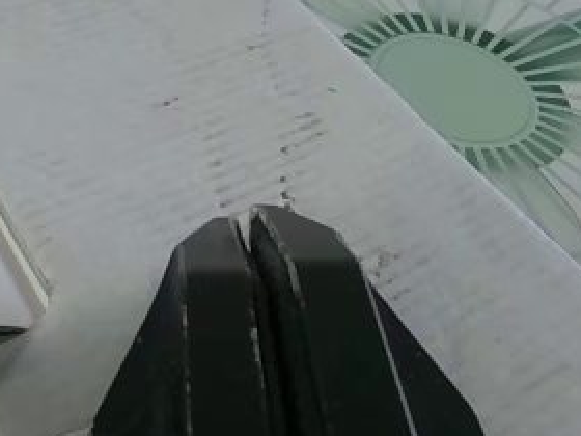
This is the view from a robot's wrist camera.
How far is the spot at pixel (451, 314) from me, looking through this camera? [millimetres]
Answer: 112 millimetres
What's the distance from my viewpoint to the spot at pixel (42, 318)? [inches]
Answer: 3.8 inches
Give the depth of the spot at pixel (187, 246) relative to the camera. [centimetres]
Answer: 8.9 centimetres
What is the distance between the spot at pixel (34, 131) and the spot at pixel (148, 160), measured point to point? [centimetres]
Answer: 1.8 centimetres
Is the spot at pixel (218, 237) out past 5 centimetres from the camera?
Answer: yes
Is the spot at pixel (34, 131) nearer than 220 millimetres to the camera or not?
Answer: yes
